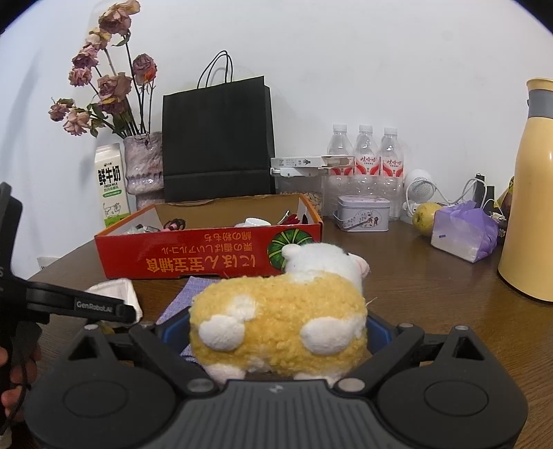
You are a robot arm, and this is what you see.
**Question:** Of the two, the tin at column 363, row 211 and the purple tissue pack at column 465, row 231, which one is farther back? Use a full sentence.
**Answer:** Between the purple tissue pack at column 465, row 231 and the tin at column 363, row 211, the one that lies farther from the camera is the tin.

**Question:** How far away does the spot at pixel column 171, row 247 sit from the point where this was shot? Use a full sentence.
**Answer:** The spot at pixel column 171, row 247 is at a depth of 0.315 m.

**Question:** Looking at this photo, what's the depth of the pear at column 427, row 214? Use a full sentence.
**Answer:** Looking through the camera, the pear at column 427, row 214 is about 0.430 m away.

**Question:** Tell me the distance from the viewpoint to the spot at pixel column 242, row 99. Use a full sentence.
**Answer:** The spot at pixel column 242, row 99 lies at roughly 0.459 m from the camera.

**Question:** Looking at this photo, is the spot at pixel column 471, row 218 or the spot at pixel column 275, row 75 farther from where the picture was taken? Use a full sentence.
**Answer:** Comparing the spot at pixel column 275, row 75 and the spot at pixel column 471, row 218, the more distant object is the spot at pixel column 275, row 75.

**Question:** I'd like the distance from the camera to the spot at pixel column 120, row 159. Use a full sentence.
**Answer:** In camera coordinates, the spot at pixel column 120, row 159 has a depth of 0.517 m.

